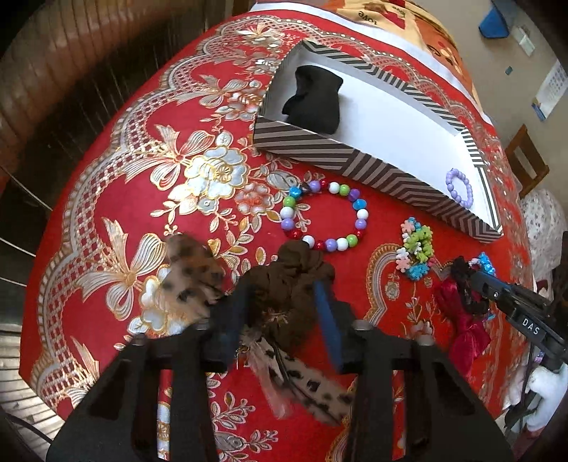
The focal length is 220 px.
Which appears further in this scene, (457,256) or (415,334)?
(457,256)

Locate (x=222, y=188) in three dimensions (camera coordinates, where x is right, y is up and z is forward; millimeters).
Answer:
(-45, 34, 162)

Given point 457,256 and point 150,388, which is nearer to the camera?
point 150,388

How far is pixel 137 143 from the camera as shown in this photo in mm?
163

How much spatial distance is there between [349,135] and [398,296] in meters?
0.164

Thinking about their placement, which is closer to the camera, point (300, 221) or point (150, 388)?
point (150, 388)

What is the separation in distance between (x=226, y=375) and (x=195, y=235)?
3.88 inches

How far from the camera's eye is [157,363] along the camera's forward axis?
0.205ft

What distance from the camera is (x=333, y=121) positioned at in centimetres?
17.6

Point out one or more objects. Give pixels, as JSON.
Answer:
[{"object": "multicoloured bead bracelet", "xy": [322, 217]}]

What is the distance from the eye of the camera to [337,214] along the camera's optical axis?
173 millimetres

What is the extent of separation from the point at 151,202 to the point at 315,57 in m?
0.305

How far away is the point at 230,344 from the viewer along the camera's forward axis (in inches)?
2.88

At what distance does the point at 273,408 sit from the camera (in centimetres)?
11.4

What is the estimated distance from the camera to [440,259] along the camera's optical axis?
181mm

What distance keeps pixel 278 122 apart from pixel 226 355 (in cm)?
14.6

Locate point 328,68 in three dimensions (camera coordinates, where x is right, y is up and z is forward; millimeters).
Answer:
(72, 252, 262)

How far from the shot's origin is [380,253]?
16.9 cm
